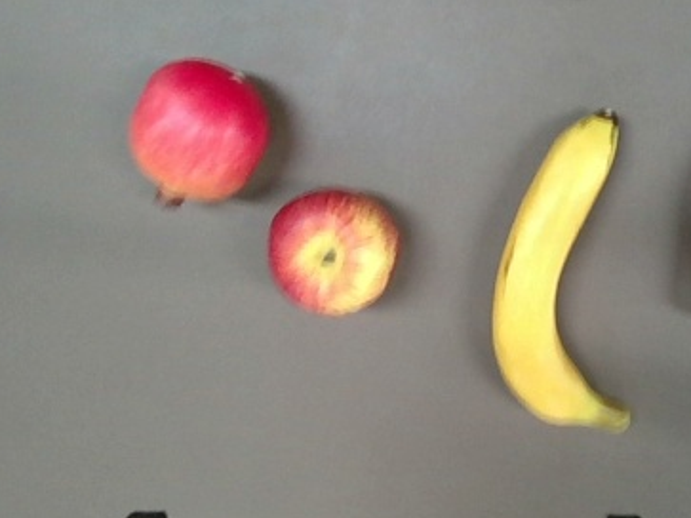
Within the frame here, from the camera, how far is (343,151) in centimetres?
46.4

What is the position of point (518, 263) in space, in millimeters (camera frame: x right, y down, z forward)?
(99, 3, 411)

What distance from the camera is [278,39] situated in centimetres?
46.1

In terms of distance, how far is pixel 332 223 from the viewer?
408 millimetres

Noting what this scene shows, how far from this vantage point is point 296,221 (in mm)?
414

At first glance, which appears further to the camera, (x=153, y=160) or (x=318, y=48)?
(x=318, y=48)

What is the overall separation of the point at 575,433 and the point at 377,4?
29.3 cm

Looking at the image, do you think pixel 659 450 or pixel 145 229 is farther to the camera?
pixel 145 229

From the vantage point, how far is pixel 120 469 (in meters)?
0.542

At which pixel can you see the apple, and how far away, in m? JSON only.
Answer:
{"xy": [334, 248], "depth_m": 0.409}

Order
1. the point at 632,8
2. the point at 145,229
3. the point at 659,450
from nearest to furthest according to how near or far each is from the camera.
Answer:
the point at 632,8 < the point at 659,450 < the point at 145,229

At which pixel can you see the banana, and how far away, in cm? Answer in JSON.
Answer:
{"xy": [551, 277], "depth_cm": 41.0}

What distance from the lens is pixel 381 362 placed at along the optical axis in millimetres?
481

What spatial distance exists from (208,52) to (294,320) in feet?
0.582

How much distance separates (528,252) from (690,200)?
0.347ft

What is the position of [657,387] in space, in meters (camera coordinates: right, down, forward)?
(0.195, 0.080, 0.440)

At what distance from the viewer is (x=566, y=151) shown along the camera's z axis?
0.399 metres

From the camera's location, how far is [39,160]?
0.513 m

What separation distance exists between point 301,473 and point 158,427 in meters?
0.105
